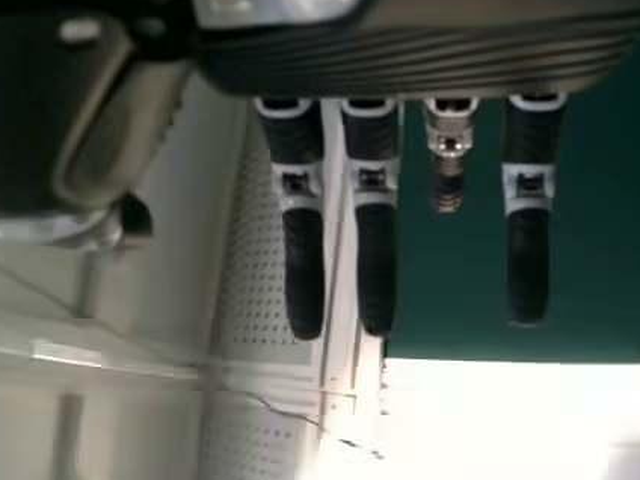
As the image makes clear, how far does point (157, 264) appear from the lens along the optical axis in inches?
39.97

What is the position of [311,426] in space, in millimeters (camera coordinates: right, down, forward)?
(-18, 301, 894)

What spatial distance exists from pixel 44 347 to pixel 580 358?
2.536 ft

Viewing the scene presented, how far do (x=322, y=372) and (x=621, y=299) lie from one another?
476 mm

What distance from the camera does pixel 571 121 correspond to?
0.753 meters

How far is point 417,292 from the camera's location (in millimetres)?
845

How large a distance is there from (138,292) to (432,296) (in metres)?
0.509

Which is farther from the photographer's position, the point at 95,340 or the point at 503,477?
the point at 95,340

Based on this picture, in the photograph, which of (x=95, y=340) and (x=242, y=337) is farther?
(x=242, y=337)

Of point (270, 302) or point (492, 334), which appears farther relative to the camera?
point (270, 302)

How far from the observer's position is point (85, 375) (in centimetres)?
87.8

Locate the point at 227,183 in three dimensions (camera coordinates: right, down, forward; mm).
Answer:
(-193, -116, 1169)

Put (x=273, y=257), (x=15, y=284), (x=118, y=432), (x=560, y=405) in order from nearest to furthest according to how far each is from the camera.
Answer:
(x=560, y=405), (x=15, y=284), (x=118, y=432), (x=273, y=257)

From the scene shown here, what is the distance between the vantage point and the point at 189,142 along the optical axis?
1094 mm

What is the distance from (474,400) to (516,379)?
0.068m

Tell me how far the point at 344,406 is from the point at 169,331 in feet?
1.189

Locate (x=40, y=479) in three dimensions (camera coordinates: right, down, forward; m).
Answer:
(-0.441, 0.362, 0.787)

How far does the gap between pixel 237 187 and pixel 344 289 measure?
14.85 inches

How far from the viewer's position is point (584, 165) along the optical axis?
724mm

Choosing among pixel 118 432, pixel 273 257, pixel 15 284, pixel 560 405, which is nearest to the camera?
pixel 560 405

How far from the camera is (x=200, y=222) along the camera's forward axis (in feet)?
3.624

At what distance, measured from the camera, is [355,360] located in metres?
0.874

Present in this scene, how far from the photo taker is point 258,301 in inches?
40.92
